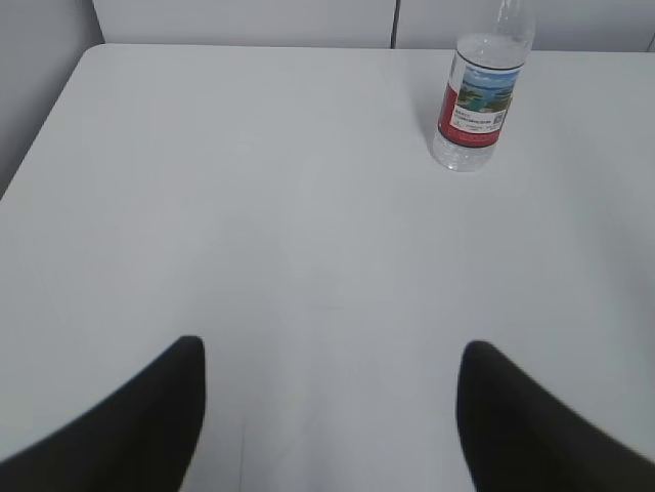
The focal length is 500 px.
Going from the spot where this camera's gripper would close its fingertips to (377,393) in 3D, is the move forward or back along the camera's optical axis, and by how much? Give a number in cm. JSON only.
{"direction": "forward", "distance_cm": 24.9}

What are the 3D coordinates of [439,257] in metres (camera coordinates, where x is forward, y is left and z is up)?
(0.456, -0.101, -0.026)

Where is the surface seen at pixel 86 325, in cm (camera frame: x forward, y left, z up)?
(40.3, 19.2, -7.6)

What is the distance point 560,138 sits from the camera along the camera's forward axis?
0.575 metres

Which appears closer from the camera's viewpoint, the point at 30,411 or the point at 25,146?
the point at 30,411

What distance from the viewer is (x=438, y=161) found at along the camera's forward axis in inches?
21.40

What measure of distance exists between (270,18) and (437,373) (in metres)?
0.537

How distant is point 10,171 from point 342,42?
0.457 meters

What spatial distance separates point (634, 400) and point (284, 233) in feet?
1.010

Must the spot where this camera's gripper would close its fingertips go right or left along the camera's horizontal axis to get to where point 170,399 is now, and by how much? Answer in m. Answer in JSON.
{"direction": "left", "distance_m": 0.032}

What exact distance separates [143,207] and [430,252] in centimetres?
27.9

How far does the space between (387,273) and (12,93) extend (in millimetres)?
458

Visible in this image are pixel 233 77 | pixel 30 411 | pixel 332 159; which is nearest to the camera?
pixel 30 411

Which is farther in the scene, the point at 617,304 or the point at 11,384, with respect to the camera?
the point at 617,304

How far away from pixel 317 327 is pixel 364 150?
0.761ft

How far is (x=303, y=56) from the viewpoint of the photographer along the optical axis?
694mm

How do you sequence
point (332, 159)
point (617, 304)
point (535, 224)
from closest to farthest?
point (617, 304) → point (535, 224) → point (332, 159)

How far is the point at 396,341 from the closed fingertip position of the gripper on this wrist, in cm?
28.7

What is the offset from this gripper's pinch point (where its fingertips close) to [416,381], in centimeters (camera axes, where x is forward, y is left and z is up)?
(25.4, -6.3, -8.1)

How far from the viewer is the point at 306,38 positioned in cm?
72.3

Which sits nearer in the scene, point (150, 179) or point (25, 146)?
point (150, 179)

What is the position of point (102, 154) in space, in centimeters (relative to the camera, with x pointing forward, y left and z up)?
(54.7, 24.3, 8.1)

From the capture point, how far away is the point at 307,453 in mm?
340

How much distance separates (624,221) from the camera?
1.602 feet

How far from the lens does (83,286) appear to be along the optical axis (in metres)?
0.429

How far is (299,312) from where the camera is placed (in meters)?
0.415

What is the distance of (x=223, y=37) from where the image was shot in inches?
28.30
